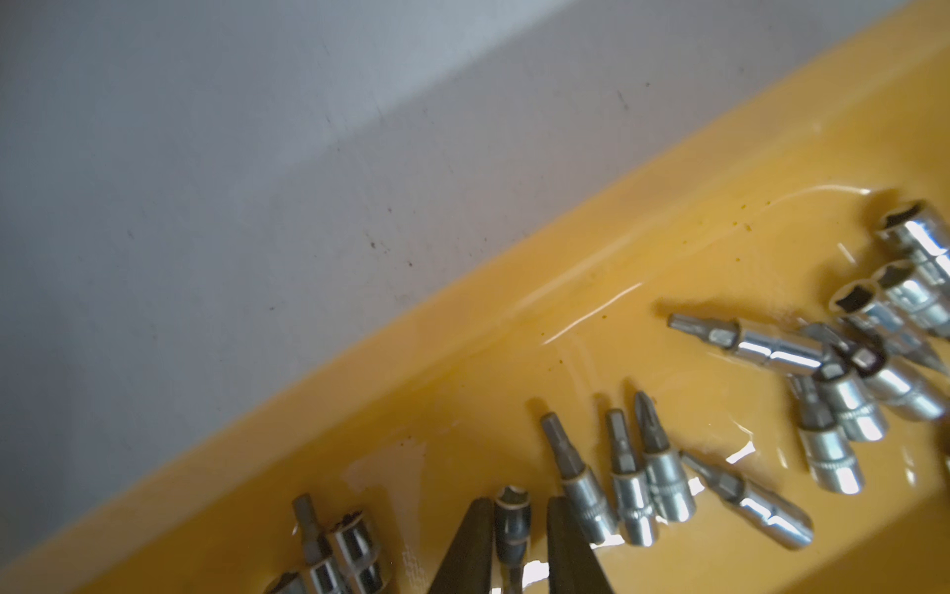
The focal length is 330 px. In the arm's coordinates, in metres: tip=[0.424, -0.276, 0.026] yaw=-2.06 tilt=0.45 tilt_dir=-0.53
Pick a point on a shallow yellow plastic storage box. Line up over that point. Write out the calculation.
Shallow yellow plastic storage box: at (734, 227)
Where the gripper would land: (490, 496)
Gap right in the picture ≈ 0.074 m
Gap up in the picture ≈ 0.072 m
Picture right, in the arm's axes = (cos(yaw), sin(yaw)) = (cos(-2.06), sin(-2.06)) = (-0.470, -0.883)
Picture up, in the arm's axes = (-sin(yaw), cos(yaw)) = (0.883, -0.470)
Move = gap right · picture right + gap up · picture up = 0.074 · (-0.470, -0.883) + 0.072 · (0.883, -0.470) = (0.029, -0.099) m
Target = tip + move = (0.424, -0.276) + (0.029, -0.099) = (0.453, -0.375) m
Distance to move = √(0.029² + (-0.099)²) = 0.103 m
Lined up already (within 0.02 m)? 0.103 ≥ 0.02, so no
